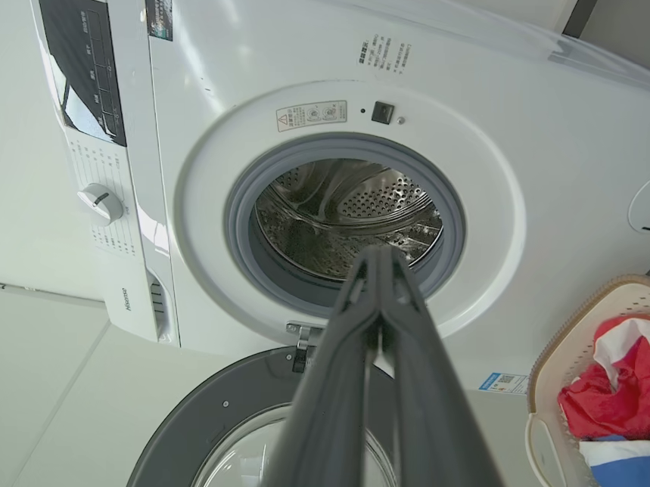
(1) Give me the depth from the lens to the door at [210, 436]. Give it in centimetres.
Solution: approximately 57.1cm
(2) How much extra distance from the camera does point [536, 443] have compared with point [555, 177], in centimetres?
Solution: approximately 9.5cm
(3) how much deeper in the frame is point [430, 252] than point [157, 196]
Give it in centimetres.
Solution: approximately 8.2cm
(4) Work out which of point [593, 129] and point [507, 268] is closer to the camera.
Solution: point [593, 129]
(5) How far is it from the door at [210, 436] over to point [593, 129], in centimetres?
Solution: approximately 65.3cm
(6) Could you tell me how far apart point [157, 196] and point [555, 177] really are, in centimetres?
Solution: approximately 50.8cm
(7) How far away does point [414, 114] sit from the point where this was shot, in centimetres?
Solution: approximately 41.3cm
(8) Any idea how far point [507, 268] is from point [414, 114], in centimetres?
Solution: approximately 27.9cm
